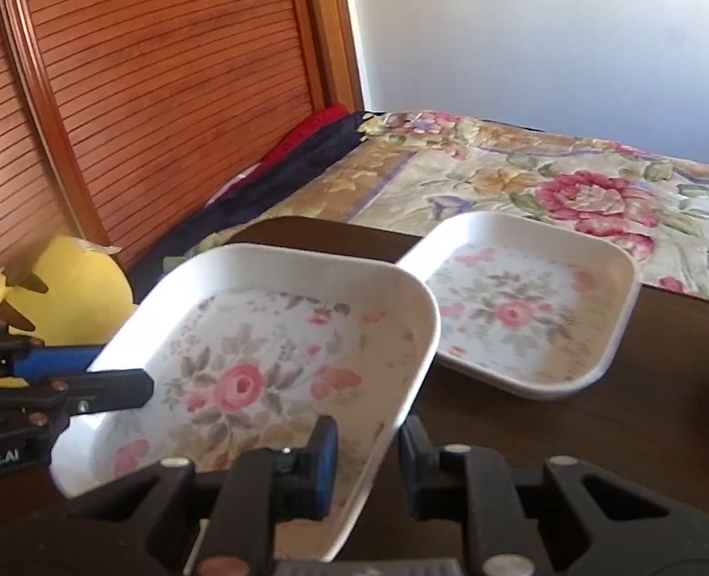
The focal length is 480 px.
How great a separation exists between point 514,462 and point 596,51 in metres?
1.73

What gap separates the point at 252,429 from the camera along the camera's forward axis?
150 mm

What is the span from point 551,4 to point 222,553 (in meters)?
1.86

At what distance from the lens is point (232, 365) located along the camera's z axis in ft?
0.56

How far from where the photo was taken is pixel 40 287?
1.799ft

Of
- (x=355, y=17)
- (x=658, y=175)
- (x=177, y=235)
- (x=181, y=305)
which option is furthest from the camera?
(x=355, y=17)

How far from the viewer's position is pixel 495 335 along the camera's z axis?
0.862 feet

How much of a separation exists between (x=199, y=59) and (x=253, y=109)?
7.14 inches

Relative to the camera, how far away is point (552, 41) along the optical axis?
1.50 m

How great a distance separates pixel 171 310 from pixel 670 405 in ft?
0.78

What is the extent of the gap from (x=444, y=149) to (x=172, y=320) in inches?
39.47

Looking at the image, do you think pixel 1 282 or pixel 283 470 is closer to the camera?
pixel 283 470

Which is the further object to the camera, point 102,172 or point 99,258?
point 102,172

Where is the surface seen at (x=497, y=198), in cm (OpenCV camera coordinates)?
(27.3, -17.4, 89.7)

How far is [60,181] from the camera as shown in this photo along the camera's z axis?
2.149ft

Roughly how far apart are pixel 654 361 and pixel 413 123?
1078mm

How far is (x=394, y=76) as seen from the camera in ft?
6.31

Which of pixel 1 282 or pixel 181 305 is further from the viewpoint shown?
pixel 1 282

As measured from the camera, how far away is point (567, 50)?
1492 mm

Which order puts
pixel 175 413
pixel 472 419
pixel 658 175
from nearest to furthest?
pixel 175 413 < pixel 472 419 < pixel 658 175

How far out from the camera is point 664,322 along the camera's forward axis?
0.813ft

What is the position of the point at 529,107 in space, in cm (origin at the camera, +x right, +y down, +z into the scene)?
(66.7, -70.5, 170.4)

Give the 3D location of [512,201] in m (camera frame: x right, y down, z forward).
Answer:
(0.299, -0.167, 0.884)
